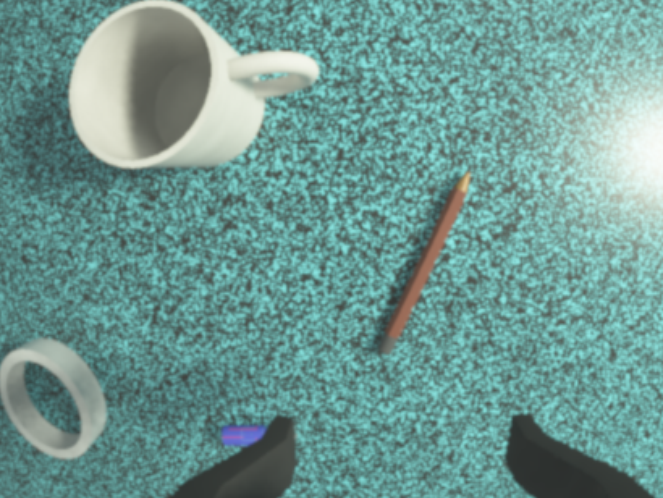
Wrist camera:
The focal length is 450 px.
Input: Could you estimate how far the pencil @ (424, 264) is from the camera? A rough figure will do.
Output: Approximately 0.26 m.
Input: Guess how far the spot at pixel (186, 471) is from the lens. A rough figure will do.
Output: Around 0.30 m.
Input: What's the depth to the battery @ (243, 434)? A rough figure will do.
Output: 0.28 m or so.
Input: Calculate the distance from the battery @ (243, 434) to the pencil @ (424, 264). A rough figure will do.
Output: Best guess: 0.16 m.
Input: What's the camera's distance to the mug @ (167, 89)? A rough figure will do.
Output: Its depth is about 0.25 m.
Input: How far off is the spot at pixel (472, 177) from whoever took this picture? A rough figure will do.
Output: The camera is 0.25 m from the spot at pixel (472, 177).
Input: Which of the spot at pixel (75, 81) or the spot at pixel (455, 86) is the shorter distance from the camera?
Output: The spot at pixel (75, 81), by the look of it.
